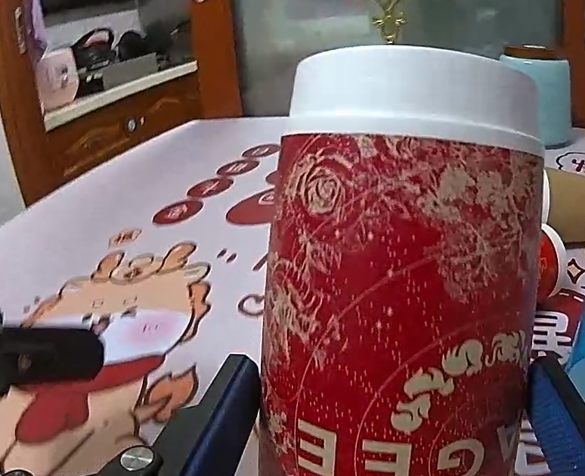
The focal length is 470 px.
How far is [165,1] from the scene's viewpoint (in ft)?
7.427

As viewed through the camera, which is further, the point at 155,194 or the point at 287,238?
the point at 155,194

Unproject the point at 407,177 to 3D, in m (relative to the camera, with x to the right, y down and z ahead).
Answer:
(0.022, -0.012, 0.087)

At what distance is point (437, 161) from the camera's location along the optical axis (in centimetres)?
8.6

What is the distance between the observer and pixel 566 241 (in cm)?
33.4

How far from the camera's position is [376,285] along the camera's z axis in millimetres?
89

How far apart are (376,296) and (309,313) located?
16 millimetres

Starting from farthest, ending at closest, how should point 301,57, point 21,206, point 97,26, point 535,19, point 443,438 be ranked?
1. point 97,26
2. point 21,206
3. point 301,57
4. point 535,19
5. point 443,438

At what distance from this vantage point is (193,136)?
830 millimetres

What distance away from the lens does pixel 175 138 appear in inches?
33.17

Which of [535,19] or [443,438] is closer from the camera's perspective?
[443,438]

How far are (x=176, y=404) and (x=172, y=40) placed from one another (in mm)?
2209

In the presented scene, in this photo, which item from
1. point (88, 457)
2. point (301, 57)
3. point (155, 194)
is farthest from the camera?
point (301, 57)

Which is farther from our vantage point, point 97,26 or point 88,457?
point 97,26

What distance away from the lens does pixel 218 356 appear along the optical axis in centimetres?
29.5

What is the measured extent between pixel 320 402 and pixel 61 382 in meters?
0.093

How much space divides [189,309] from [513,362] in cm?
28.6

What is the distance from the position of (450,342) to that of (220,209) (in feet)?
1.441

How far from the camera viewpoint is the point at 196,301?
35.6 centimetres

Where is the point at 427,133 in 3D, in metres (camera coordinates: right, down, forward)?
(0.026, -0.020, 0.086)

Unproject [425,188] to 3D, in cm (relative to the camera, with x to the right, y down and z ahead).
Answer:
(2.5, -1.0, 8.6)

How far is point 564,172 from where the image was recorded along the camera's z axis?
12.87 inches

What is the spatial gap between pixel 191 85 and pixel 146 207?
1.722m
